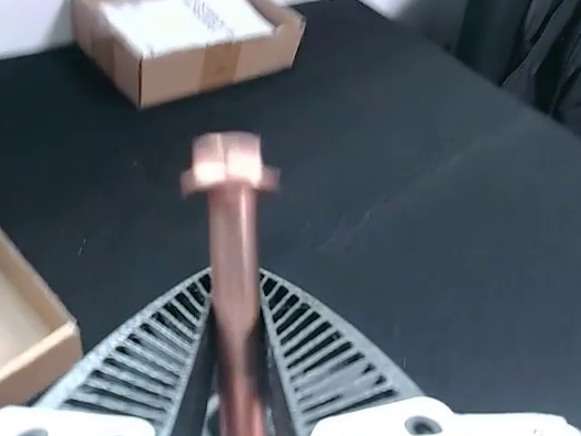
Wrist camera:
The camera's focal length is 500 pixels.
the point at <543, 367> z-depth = 0.411 meters
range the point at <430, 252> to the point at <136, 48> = 0.322 meters
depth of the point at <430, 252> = 0.461 meters
